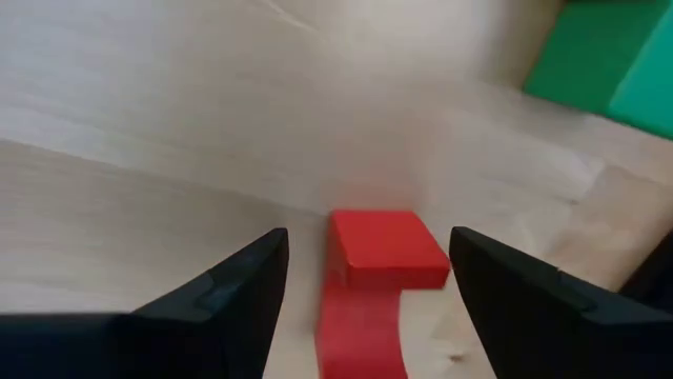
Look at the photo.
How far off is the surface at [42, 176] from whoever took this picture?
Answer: 3.9 inches.
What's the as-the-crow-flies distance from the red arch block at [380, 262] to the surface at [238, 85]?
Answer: 2.5 inches.
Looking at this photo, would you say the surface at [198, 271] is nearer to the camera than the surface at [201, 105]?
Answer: No.
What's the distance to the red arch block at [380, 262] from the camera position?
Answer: 3.7 inches.
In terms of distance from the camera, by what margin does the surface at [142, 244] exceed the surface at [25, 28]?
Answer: 1.2 inches.
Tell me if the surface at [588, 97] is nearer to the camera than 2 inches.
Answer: No.
